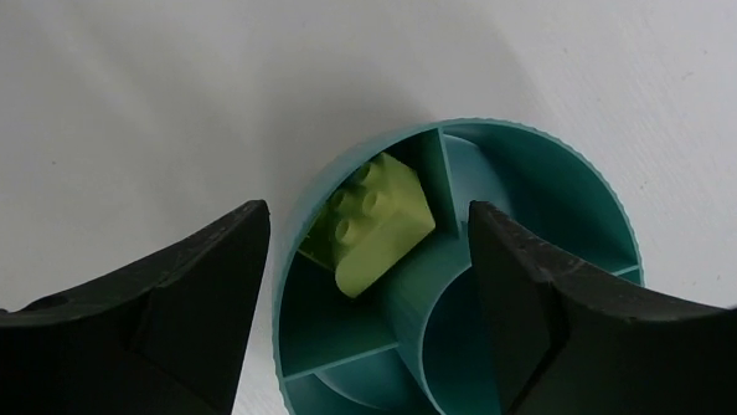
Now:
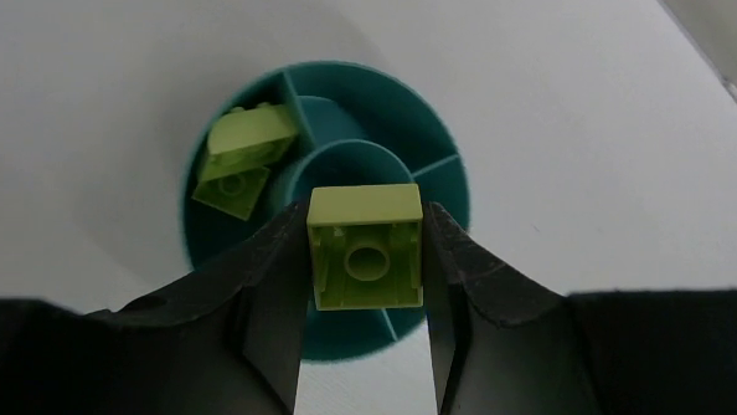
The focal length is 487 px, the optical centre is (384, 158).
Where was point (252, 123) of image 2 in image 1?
[388, 198]
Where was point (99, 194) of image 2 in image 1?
[184, 208]
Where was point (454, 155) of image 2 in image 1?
[635, 266]
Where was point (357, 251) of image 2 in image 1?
moved
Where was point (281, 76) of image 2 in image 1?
[430, 132]
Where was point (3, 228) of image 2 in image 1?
[77, 230]
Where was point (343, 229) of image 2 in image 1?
moved
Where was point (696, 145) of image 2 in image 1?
out of view
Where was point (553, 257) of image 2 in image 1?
hidden
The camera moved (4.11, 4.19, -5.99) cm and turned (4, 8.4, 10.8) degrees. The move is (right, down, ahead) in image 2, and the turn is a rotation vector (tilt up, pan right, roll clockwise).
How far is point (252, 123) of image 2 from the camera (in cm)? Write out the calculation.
Match in image 1: (388, 198)
Lens distortion: small
Corrected for the turn = (388, 198) rotated by (-4, -8.4, -10.8) degrees = (327, 238)
Disparity in y = 238 - 123 = 115 px
Pixels from centre = 238 - 158 = 80 px
Depth = (focal length * move down - pixels from centre * move ahead) / disparity = (487 * 4.19 - 80 * (-5.99)) / 115 = (2040.53 - (-479.2)) / 115 = 2519.73 / 115 = 21.9 cm
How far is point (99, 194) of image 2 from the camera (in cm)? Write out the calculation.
Match in image 1: (184, 208)
Lens distortion: small
Corrected for the turn = (184, 208) rotated by (-4, -8.4, -10.8) degrees = (110, 295)
Disparity in y = 295 - 194 = 101 px
Pixels from centre = 295 - 158 = 137 px
Depth = (focal length * move down - pixels from centre * move ahead) / disparity = (487 * 4.19 - 137 * (-5.99)) / 101 = (2040.53 - (-820.63)) / 101 = 2861.16 / 101 = 28.3 cm
